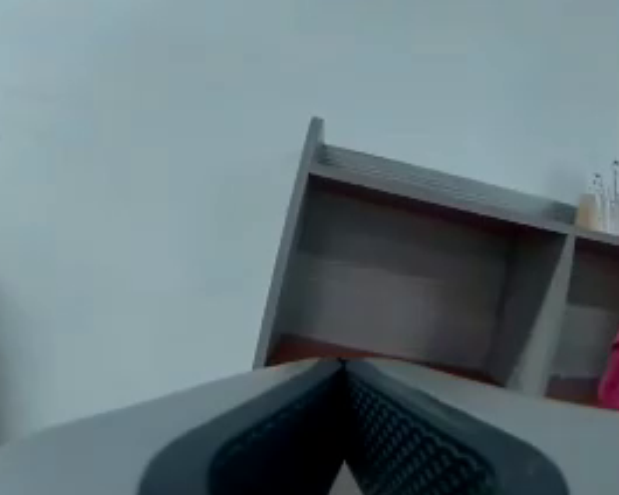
The shelf at [414, 267] lies at roughly 47.0 cm from the camera.
Point [444, 246] lies at roughly 46.8 cm from the camera.
Point [575, 234] lies at roughly 33.2 cm from the camera.
Point [38, 201] lies at roughly 50.6 cm from the camera.
Point [211, 290] lies at roughly 49.2 cm from the camera.
Point [596, 94] lies at roughly 45.5 cm from the camera.
Measured from the camera, point [223, 365] is 49.3 cm away.
